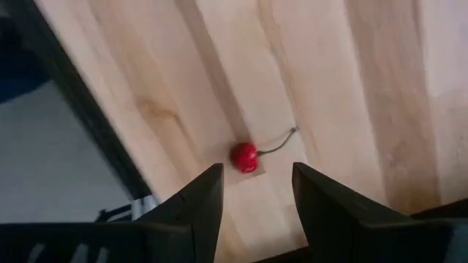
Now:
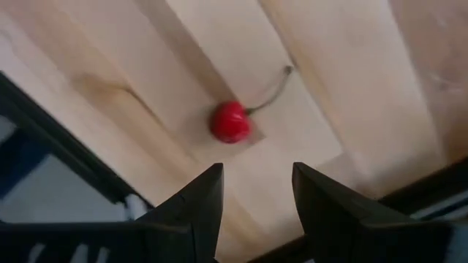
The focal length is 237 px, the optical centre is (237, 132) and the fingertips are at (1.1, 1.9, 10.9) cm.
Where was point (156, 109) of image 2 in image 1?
[193, 136]
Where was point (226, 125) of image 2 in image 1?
[242, 159]
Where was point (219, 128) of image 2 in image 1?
[236, 160]
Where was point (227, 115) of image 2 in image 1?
[244, 152]
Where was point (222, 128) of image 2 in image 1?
[239, 160]
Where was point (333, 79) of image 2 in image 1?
[322, 143]
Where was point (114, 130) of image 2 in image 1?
[155, 144]
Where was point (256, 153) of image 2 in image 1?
[256, 183]
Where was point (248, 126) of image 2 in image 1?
[257, 164]
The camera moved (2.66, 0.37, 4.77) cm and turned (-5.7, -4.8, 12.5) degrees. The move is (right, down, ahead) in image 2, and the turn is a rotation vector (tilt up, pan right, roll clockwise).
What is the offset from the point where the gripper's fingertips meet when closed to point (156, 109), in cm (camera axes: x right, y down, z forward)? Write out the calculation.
Same point in image 1: (193, 136)
Lens distortion: small
Corrected for the turn = (193, 136) rotated by (5.7, 4.8, -12.5) degrees = (212, 120)
Disparity in x = 212 - 156 = 56 px
Pixels from centre = 212 - 237 = -25 px
Depth = (focal length * move right - pixels from centre * move ahead) / disparity = (237 * 2.66 - (-25) * 4.77) / 56 = (630.42 - (-119.25)) / 56 = 749.67 / 56 = 13.4 cm
Right of the camera = (x - centre x) * depth / focal length = (156 - 237) * 13.4 / 237 = -4.6 cm
Down from the camera = (y - centre y) * depth / focal length = (109 - 132) * 13.4 / 237 = -1.3 cm
From the fingertips = (right, down, depth) - fingertips = (-4.6, -1.3, 13.4) - (1.1, 1.9, 10.9) = (-5.7, -3.2, 2.5) cm
Would the fingertips close on that exact spot? no
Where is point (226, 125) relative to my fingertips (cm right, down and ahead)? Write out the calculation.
Same point in image 1: (242, 159)
Lens distortion: small
Corrected for the turn = (242, 159) rotated by (5.7, 4.8, -12.5) degrees = (265, 132)
Disparity in x = 265 - 226 = 39 px
Pixels from centre = 265 - 237 = 28 px
Depth = (focal length * move right - pixels from centre * move ahead) / disparity = (237 * 2.66 - 28 * 4.77) / 39 = (630.42 - 133.56) / 39 = 496.86 / 39 = 12.7 cm
Right of the camera = (x - centre x) * depth / focal length = (226 - 237) * 12.7 / 237 = -0.6 cm
Down from the camera = (y - centre y) * depth / focal length = (125 - 132) * 12.7 / 237 = -0.4 cm
From the fingertips = (right, down, depth) - fingertips = (-0.6, -0.4, 12.7) - (1.1, 1.9, 10.9) = (-1.7, -2.3, 1.8) cm
Would the fingertips close on that exact spot? no
